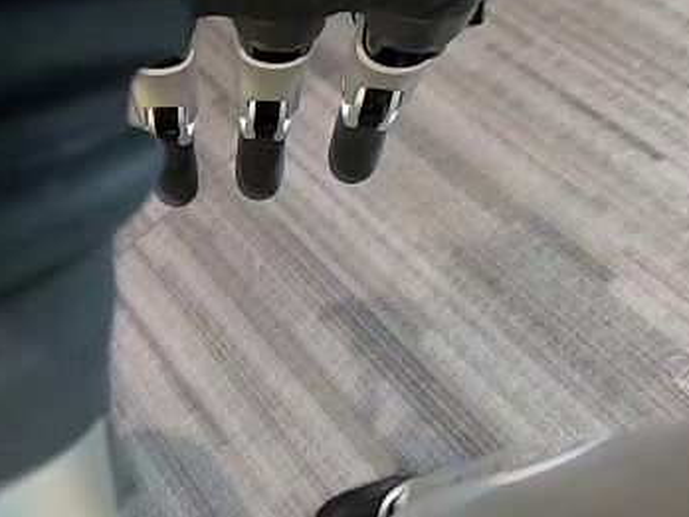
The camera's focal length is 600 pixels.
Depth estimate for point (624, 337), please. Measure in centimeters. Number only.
57.7
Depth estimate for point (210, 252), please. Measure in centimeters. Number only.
64.9
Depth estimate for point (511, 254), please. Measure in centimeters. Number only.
60.8
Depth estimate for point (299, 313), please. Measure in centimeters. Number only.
61.6
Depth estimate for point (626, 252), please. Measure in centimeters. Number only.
59.7
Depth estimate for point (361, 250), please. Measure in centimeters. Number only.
62.8
